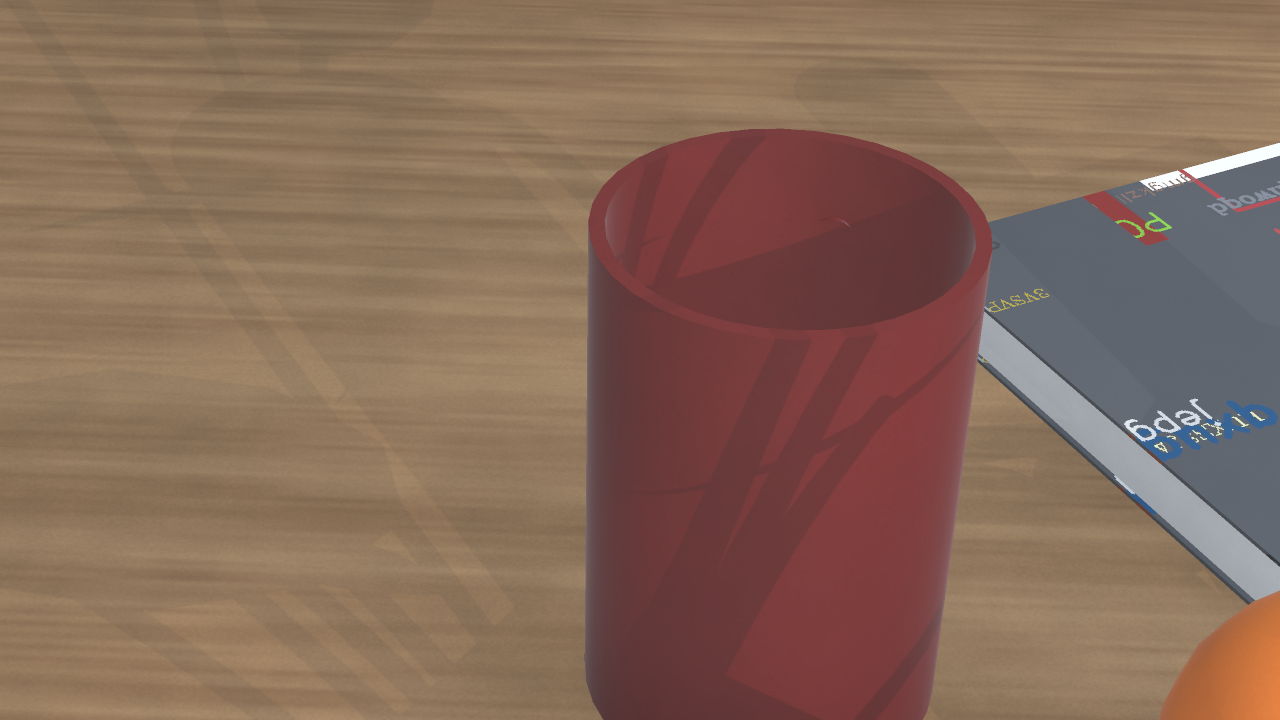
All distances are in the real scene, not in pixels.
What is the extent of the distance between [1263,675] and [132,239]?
341 millimetres

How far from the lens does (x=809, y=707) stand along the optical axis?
0.406 metres

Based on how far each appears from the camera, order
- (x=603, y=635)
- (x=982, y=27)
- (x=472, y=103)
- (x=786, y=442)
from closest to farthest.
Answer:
(x=786, y=442), (x=603, y=635), (x=472, y=103), (x=982, y=27)

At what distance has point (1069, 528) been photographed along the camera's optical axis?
48.8 cm

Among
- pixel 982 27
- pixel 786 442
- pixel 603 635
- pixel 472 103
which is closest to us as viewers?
pixel 786 442

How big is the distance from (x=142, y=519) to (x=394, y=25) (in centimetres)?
25.6

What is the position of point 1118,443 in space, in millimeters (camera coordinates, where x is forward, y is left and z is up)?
(498, -112, -20)

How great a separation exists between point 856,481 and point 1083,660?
0.103 meters

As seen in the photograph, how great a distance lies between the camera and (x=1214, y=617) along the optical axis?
464mm

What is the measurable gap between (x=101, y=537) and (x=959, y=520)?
0.195 m

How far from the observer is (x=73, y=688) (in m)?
0.439

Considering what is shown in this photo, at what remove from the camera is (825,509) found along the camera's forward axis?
37.8 centimetres

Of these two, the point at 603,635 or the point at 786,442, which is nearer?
the point at 786,442

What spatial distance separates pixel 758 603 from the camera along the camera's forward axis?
1.281 ft

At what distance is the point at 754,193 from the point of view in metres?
0.421

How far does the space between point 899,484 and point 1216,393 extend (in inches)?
6.01

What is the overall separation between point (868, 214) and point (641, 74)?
0.855ft

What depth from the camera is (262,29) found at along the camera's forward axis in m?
0.688

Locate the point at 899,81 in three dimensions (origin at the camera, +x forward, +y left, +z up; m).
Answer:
(0.667, -0.081, 0.087)

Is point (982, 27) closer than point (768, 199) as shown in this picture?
No

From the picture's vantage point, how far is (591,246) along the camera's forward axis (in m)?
0.381

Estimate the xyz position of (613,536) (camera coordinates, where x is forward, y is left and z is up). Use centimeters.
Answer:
(40.3, 0.5, -3.3)

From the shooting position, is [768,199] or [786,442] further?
[768,199]
